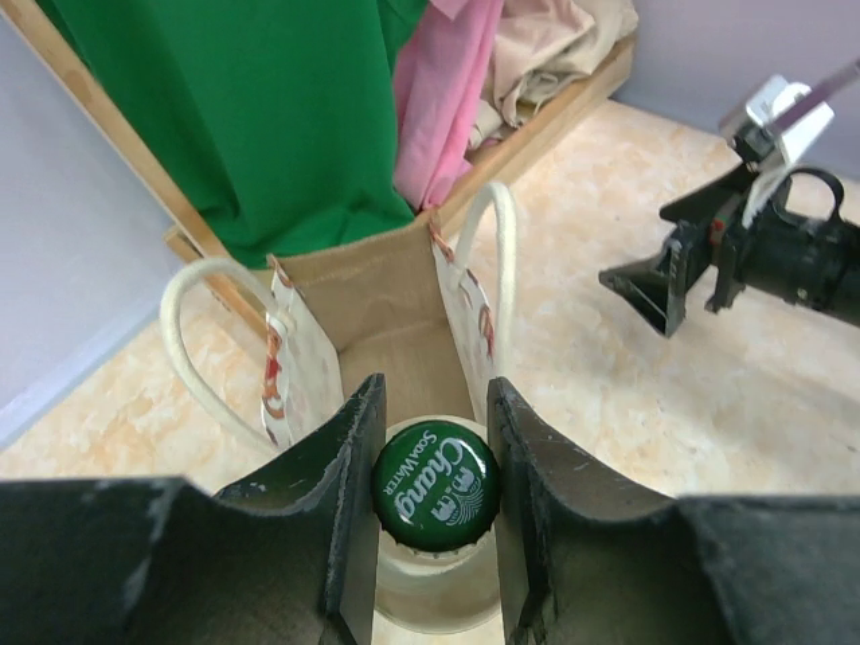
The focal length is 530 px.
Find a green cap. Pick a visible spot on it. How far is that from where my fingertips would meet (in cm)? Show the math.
Where the fingertips would meet: pixel (440, 391), depth ≈ 14.9 cm
Green cap: pixel (434, 470), depth ≈ 10.7 cm
Ahead = object depth - fingertip depth = 10.7 - 14.9 = -4.2 cm
Right of the fingertips ≈ -0.1 cm
Down from the fingertips ≈ 1.1 cm
Straight-line distance = √(ahead² + right² + down²) = √((-4.2)² + (-0.1)² + 1.1²) = 4.3 cm
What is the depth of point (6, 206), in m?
0.467
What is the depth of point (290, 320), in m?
0.385
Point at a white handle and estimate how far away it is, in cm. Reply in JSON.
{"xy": [493, 194], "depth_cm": 26.6}
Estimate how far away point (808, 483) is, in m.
0.398
